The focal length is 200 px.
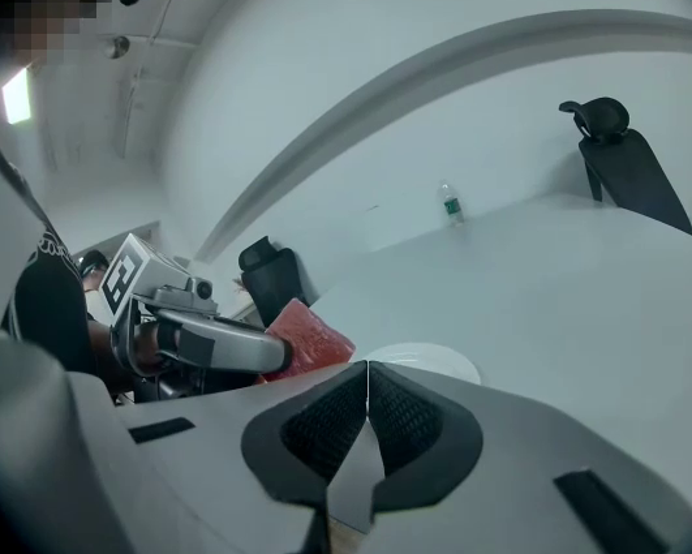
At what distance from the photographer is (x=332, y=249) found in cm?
126.6

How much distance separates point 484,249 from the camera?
0.441m

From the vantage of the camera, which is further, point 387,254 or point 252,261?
point 252,261

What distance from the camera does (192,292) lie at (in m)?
0.166

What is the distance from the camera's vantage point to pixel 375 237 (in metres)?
1.080

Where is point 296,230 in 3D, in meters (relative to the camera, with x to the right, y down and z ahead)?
(-0.347, -0.323, 1.339)

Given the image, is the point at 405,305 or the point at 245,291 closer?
the point at 405,305

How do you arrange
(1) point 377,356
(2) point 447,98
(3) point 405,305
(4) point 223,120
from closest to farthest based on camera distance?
(1) point 377,356 < (3) point 405,305 < (2) point 447,98 < (4) point 223,120

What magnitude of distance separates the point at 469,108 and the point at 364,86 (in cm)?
46.6

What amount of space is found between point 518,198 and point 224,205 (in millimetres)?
1924

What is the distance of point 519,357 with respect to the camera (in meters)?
0.159

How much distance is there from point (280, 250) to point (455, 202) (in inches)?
47.38

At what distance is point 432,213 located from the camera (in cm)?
87.2

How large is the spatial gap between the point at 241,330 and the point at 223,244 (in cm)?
219.5

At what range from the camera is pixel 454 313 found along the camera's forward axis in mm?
295

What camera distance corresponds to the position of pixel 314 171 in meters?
1.073

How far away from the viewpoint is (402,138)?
0.778 m

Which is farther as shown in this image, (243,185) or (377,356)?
(243,185)

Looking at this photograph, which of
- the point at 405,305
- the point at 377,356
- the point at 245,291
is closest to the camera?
the point at 377,356

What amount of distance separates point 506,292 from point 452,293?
10.2 centimetres

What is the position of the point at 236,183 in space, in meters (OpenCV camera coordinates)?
(-0.800, -0.661, 1.260)

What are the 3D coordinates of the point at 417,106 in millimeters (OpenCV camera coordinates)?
(302, -772, 673)

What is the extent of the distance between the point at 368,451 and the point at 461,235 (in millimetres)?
707
